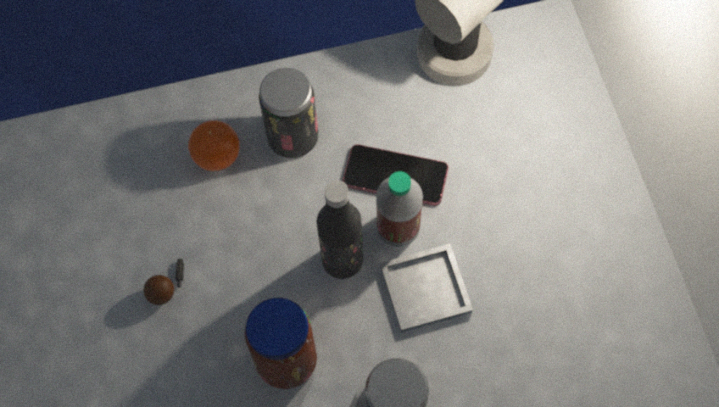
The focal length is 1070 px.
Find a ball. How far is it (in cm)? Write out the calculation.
Pixel: (158, 289)
Edges: (143, 289), (174, 289)
Span in pixels = 174 − 143 = 31 px
Actual span ≈ 4.2 cm
Depth = focal length × actual span ÷ span in pixels = 1070 × 4.2 ÷ 31 = 145.0 cm
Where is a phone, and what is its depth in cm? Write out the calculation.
Pixel: (385, 162)
Edges: (346, 164), (444, 184)
Span in pixels = √((444 − 346)² + (184 − 164)²) = 100 px
Actual span ≈ 14.8 cm
Depth = focal length × actual span ÷ span in pixels = 1070 × 14.8 ÷ 100 = 158.4 cm
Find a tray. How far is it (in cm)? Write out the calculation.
Pixel: (426, 287)
Edges: (390, 297), (461, 277)
Span in pixels = √((461 − 390)² + (297 − 277)²) = 74 px
Actual span ≈ 10.4 cm
Depth = focal length × actual span ÷ span in pixels = 1070 × 10.4 ÷ 74 = 150.4 cm
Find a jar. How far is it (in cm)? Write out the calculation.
Pixel: (281, 342)
Edges: (250, 353), (312, 332)
Span in pixels = √((312 − 250)² + (353 − 332)²) = 65 px
Actual span ≈ 8.2 cm
Depth = focal length × actual span ÷ span in pixels = 1070 × 8.2 ÷ 65 = 135.0 cm
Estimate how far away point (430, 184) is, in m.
1.575
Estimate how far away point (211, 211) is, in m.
1.572
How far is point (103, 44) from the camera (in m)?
2.434
